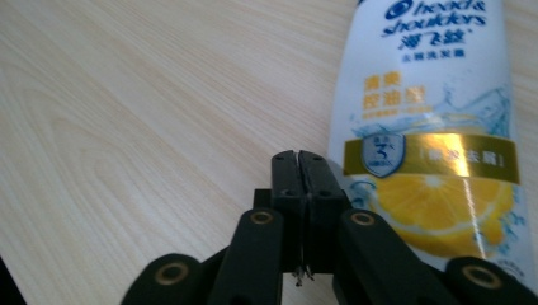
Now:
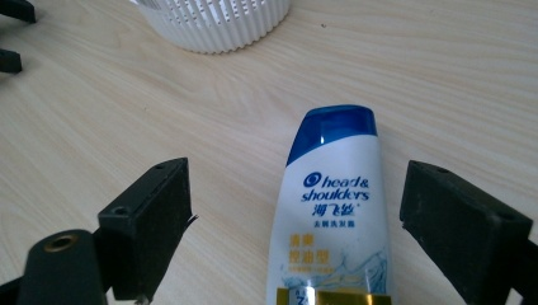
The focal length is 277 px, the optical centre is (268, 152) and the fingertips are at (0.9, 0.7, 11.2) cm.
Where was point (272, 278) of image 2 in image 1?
[337, 133]
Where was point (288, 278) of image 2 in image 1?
[362, 127]
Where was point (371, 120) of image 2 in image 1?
out of view
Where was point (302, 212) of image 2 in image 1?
[383, 49]
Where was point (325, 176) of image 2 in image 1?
[419, 1]
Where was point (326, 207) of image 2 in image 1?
[420, 37]
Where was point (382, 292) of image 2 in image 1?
[504, 136]
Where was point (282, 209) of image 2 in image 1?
[352, 50]
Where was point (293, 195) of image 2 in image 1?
[370, 31]
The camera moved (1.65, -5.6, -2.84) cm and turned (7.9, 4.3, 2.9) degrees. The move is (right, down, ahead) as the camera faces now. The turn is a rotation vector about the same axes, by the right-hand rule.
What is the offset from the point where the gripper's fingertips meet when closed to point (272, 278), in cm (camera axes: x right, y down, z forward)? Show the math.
Same point in image 1: (337, 133)
Lens distortion: small
Corrected for the turn = (337, 133) rotated by (-7.9, -4.3, -2.9) degrees = (315, 168)
Disparity in y = 168 - 278 = -110 px
Pixels from centre = 168 - 152 = 16 px
Depth = (focal length × move down - pixels from centre × move ahead) / disparity = (277 × (-5.6) - 16 × (-2.84)) / (-110) = (-1551.2 - (-45.44)) / (-110) = -1505.76 / (-110) = 13.7 cm
Right of the camera = (x - centre x) × depth / focal length = (272 - 268) × 13.7 / 277 = 0.2 cm
Down from the camera = (y - centre y) × depth / focal length = (278 - 152) × 13.7 / 277 = 6.2 cm
From the fingertips = (right, down, depth) - fingertips = (0.2, 6.2, 13.7) - (0.9, 0.7, 11.2) = (-0.7, 5.5, 2.5) cm
Between the fingers? no
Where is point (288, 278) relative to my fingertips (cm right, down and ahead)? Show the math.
Same point in image 1: (362, 127)
Lens distortion: small
Corrected for the turn = (362, 127) rotated by (-7.9, -4.3, -2.9) degrees = (339, 161)
Disparity in y = 161 - 278 = -117 px
Pixels from centre = 161 - 152 = 9 px
Depth = (focal length × move down - pixels from centre × move ahead) / disparity = (277 × (-5.6) - 9 × (-2.84)) / (-117) = (-1551.2 - (-25.56)) / (-117) = -1525.64 / (-117) = 13.0 cm
Right of the camera = (x - centre x) × depth / focal length = (288 - 268) × 13.0 / 277 = 0.9 cm
Down from the camera = (y - centre y) × depth / focal length = (278 - 152) × 13.0 / 277 = 5.9 cm
From the fingertips = (right, down, depth) - fingertips = (0.9, 5.9, 13.0) - (0.9, 0.7, 11.2) = (0.0, 5.2, 1.8) cm
Between the fingers? no
